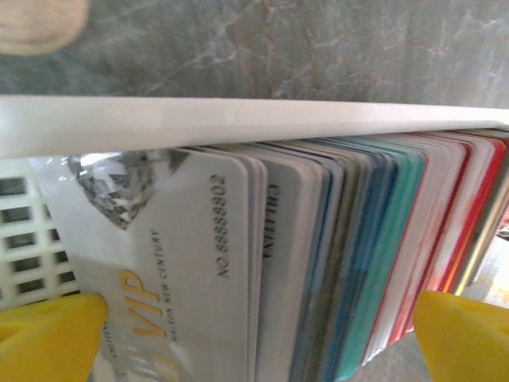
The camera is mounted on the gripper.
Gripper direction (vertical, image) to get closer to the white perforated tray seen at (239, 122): up.
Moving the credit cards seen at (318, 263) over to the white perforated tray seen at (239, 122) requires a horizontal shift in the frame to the left.
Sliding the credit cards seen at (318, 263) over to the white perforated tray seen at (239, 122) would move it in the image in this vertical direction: up.
